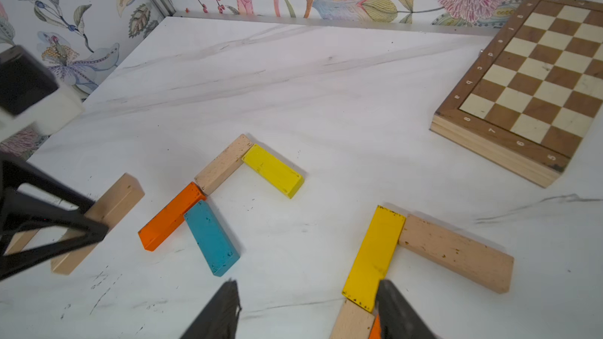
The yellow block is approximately 3.0 cm in width.
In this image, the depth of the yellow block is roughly 24.6 cm.
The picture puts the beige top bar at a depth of 22.9 cm.
